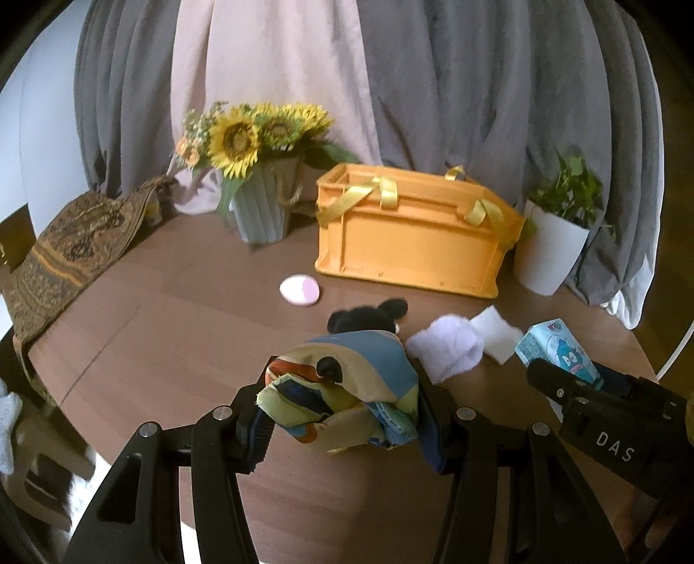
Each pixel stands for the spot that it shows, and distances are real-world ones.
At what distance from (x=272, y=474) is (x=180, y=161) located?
0.440 metres

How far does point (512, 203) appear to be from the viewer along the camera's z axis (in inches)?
18.11

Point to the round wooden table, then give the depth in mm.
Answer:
(174, 330), 292 mm

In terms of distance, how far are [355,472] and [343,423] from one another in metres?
0.145

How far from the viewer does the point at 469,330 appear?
24.7cm

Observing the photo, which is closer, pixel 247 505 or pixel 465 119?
pixel 247 505

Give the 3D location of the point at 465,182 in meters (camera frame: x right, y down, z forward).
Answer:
(0.227, -0.213, 0.434)

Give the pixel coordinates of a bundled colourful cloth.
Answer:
[343, 391]

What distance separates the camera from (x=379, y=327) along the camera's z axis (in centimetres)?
25.1

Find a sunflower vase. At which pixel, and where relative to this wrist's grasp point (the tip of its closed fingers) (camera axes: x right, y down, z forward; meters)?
(260, 204), offset (-0.143, -0.191, 0.293)

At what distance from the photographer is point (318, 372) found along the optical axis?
81mm

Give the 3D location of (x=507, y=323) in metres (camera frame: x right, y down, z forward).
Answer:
(0.226, 0.039, 0.323)

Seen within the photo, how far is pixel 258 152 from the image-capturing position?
12.42 inches

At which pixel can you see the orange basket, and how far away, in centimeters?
[412,239], 34.7 centimeters

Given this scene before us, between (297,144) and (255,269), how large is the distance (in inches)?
8.91

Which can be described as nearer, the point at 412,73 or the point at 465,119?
the point at 412,73

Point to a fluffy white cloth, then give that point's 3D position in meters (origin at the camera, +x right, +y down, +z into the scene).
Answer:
(451, 352), at (0.103, 0.054, 0.240)

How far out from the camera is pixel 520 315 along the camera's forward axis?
354mm

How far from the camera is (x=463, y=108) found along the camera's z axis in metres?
0.385

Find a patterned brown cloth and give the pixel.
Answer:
(74, 243)

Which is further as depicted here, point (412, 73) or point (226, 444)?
point (412, 73)

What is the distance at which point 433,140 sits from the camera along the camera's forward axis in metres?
0.438

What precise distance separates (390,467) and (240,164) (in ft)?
1.295
